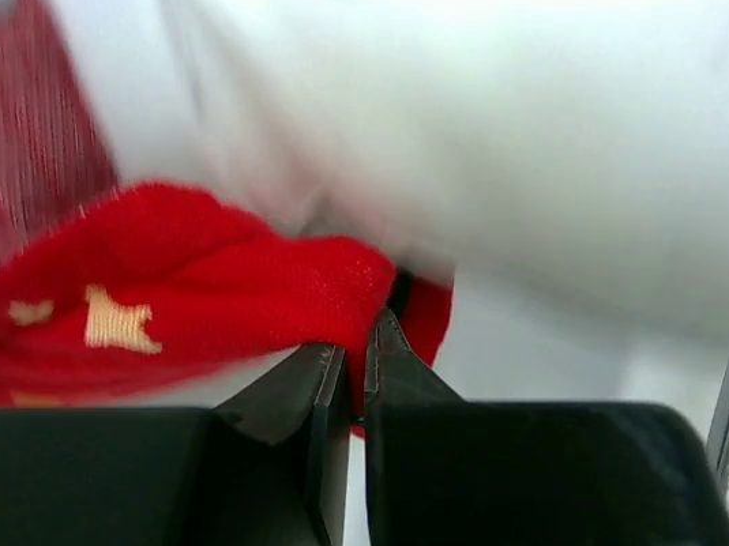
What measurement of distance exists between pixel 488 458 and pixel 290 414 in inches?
1.95

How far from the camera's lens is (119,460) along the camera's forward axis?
0.03 meters

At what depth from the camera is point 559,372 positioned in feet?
1.31

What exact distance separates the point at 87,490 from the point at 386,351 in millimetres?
80

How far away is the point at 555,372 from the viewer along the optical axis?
0.40m

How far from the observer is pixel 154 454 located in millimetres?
34

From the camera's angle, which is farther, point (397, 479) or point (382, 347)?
point (382, 347)

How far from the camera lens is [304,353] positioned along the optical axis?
0.356 feet

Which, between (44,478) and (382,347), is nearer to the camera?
(44,478)

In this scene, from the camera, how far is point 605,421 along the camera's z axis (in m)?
0.03

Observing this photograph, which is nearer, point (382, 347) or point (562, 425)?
point (562, 425)

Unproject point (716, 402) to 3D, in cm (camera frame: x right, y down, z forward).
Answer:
(25.9, 9.6, 38.2)

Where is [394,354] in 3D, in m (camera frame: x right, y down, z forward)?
(0.006, 0.016, 0.107)

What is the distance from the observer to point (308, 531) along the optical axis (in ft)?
0.25

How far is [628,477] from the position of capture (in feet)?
0.10

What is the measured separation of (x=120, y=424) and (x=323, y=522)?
0.06m

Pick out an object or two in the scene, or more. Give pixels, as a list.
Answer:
- pillow (556, 134)

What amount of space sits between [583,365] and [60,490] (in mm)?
414
